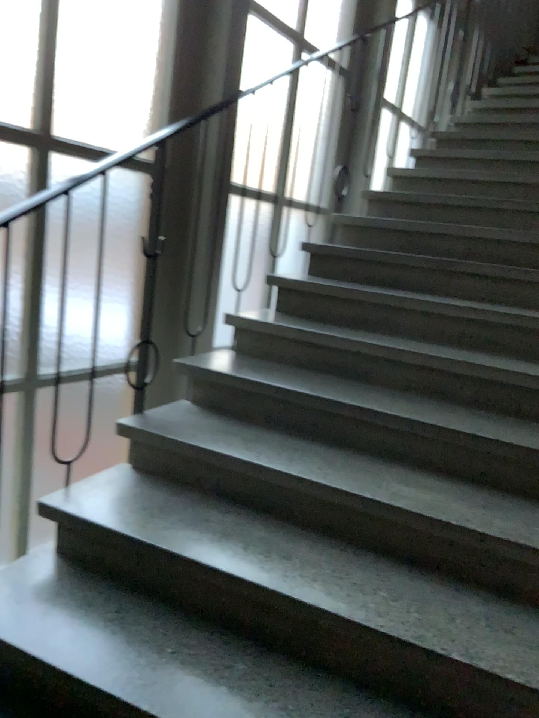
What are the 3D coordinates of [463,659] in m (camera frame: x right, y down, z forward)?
(0.41, 0.64, 1.26)

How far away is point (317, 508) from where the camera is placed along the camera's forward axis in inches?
66.6

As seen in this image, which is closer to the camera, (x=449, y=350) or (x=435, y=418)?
(x=435, y=418)

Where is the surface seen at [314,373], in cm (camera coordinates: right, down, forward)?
(18, 8, 231)

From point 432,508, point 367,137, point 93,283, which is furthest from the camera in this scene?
point 367,137

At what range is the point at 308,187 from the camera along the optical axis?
12.3ft

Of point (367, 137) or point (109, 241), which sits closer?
point (109, 241)

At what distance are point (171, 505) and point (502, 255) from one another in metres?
1.85

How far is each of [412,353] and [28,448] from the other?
131 cm

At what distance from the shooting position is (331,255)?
305 centimetres

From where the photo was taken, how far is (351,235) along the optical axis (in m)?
3.19

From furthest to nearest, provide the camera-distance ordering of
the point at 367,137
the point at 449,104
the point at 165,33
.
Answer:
1. the point at 449,104
2. the point at 367,137
3. the point at 165,33

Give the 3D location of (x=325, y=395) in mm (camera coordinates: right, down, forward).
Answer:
(186, 145, 1968)

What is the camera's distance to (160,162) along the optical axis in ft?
8.69

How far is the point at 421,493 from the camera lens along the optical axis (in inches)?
65.8

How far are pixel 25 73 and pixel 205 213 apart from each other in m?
0.94

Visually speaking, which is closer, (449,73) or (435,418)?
(435,418)

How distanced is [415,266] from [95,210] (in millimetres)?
1497

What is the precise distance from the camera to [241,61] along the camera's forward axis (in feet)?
8.49

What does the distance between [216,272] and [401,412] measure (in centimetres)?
119

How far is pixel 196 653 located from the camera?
1.38 m

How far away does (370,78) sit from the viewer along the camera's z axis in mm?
3885

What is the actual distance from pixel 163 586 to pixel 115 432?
26.3 inches
